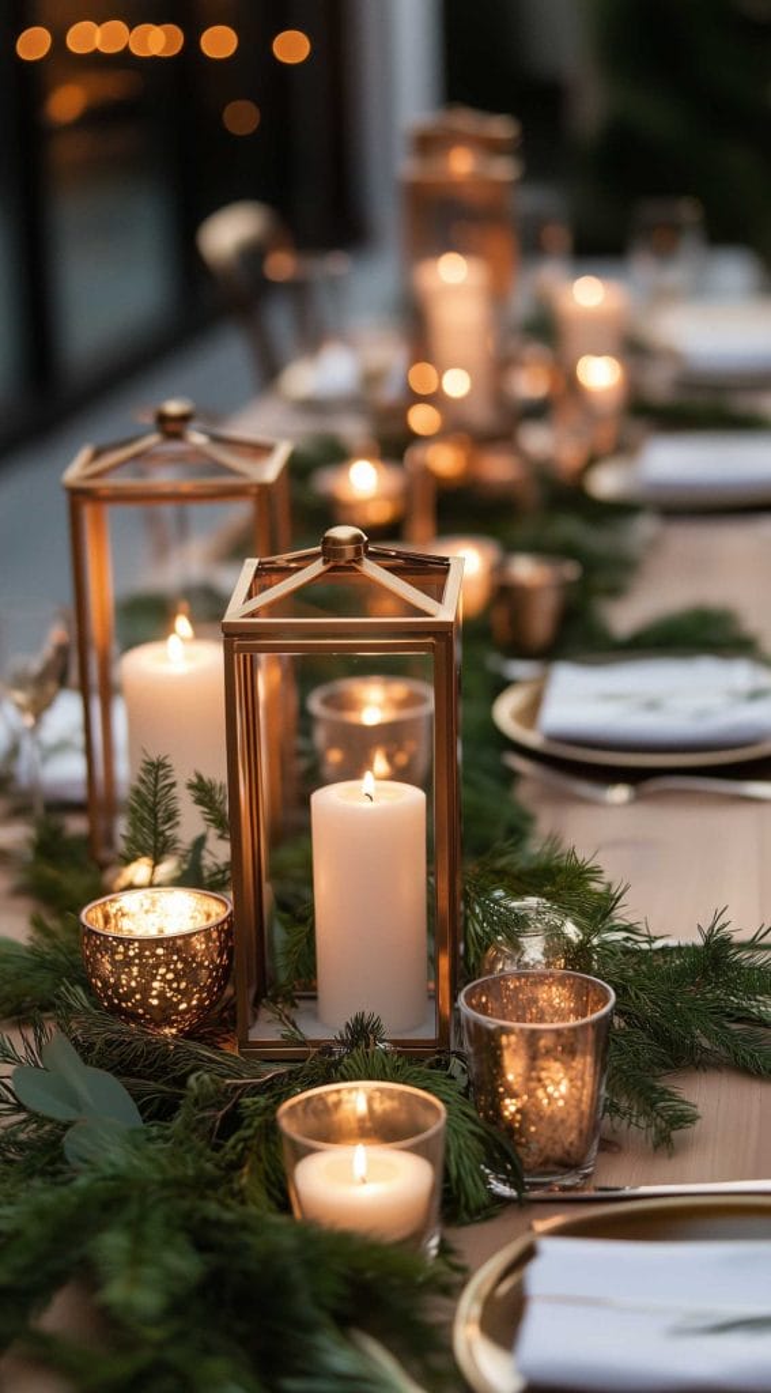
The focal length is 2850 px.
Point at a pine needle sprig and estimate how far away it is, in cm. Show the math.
Position in the image: (152, 814)
Endpoints: (151, 869), (158, 757)
Size in pixels = √((158 − 151)² + (869 − 757)²) = 112 px
Physical size ≈ 6.2 cm
Distance = focal length × physical size / size in pixels = 2850 × 6.2 / 112 = 157.8 cm
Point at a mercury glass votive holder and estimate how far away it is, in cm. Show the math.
Position in the image: (540, 1068)
Endpoints: (526, 971), (556, 1185)
Size in pixels = √((556 − 526)² + (1185 − 971)²) = 216 px
Physical size ≈ 10.2 cm
Distance = focal length × physical size / size in pixels = 2850 × 10.2 / 216 = 134.6 cm
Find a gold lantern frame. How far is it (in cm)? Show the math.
Position in the image: (260, 710)
Endpoints: (302, 1057), (348, 527)
Size in pixels = √((348 − 302)² + (1057 − 527)²) = 532 px
Physical size ≈ 27.1 cm
Distance = focal length × physical size / size in pixels = 2850 × 27.1 / 532 = 145.2 cm
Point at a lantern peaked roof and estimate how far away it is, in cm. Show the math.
Position in the image: (177, 463)
Endpoints: (65, 471), (288, 455)
Size in pixels = √((288 − 65)² + (471 − 455)²) = 224 px
Physical size ≈ 13.7 cm
Distance = focal length × physical size / size in pixels = 2850 × 13.7 / 224 = 174.3 cm
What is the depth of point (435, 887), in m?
1.49
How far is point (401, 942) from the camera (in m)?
1.46
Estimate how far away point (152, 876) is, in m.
1.55
